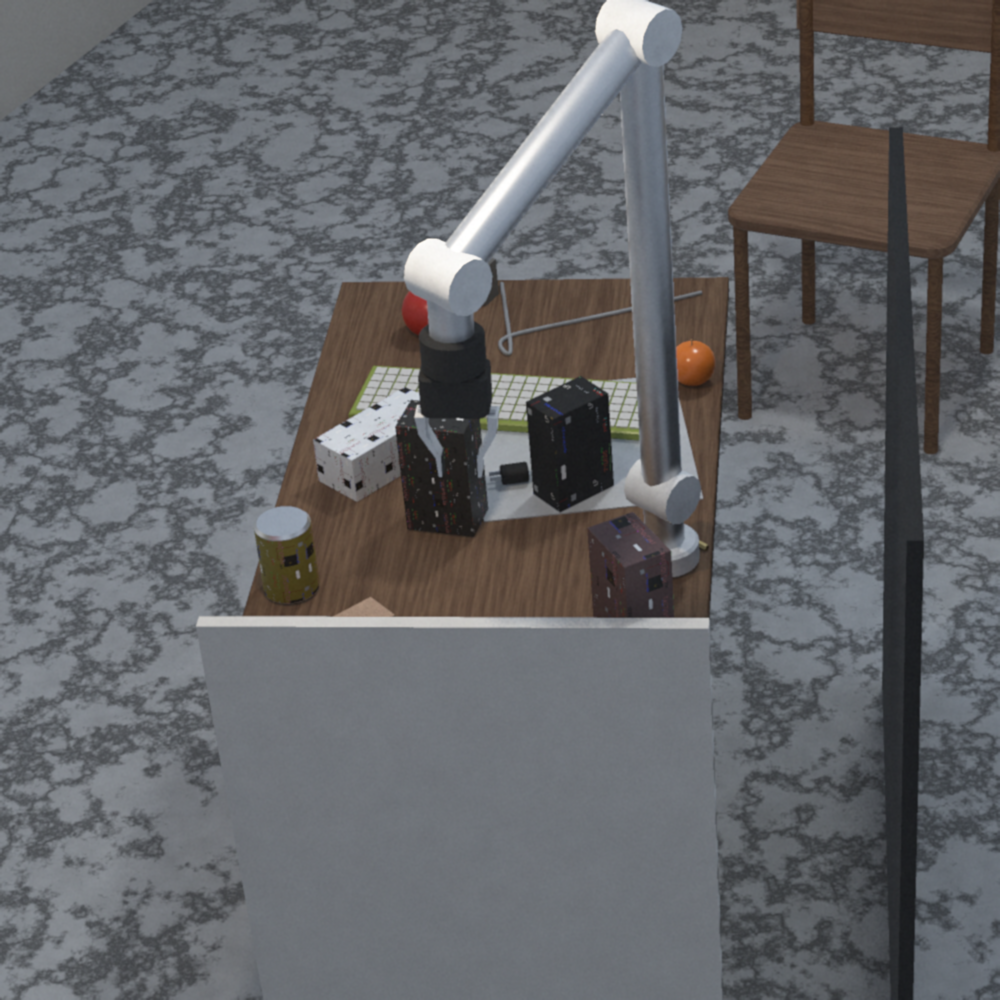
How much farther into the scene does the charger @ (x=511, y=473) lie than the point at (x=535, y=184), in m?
0.65 m
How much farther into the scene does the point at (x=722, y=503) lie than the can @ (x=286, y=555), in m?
1.56 m
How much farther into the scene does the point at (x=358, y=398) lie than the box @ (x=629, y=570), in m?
0.64 m
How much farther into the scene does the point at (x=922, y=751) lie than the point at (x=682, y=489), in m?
0.98 m
